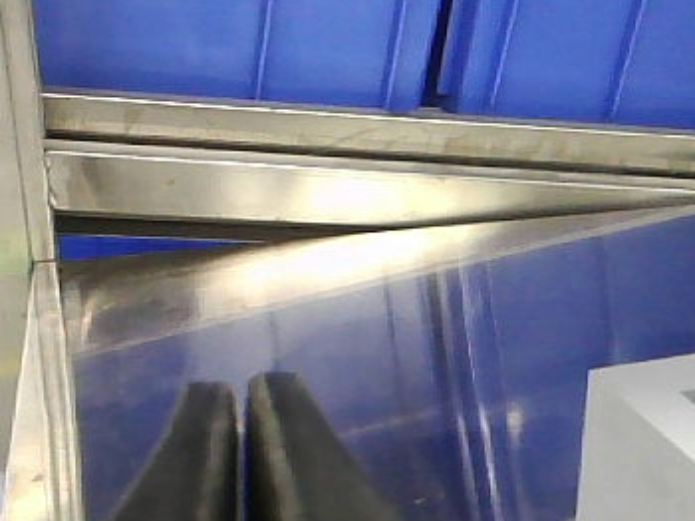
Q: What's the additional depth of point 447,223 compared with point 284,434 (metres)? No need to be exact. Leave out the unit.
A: 0.60
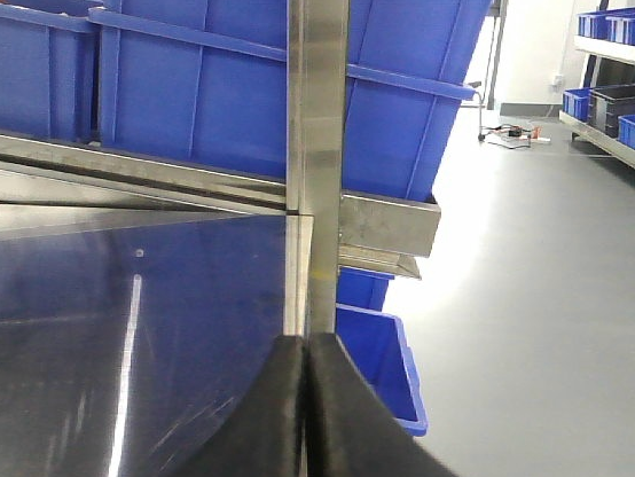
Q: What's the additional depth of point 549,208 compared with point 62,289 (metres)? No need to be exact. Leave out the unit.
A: 2.47
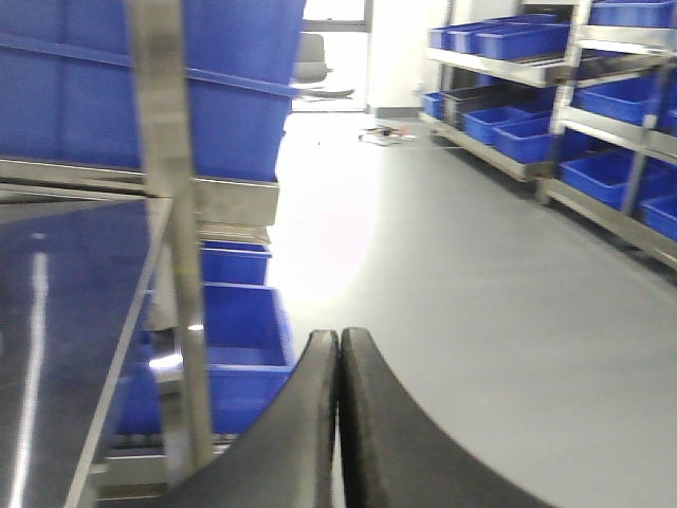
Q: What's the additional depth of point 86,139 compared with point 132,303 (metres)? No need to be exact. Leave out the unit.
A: 0.30
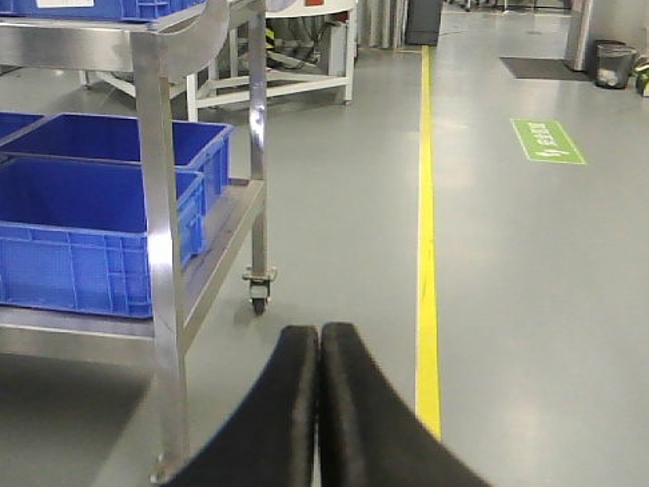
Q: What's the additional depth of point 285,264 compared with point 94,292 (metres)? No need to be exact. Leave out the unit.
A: 1.00
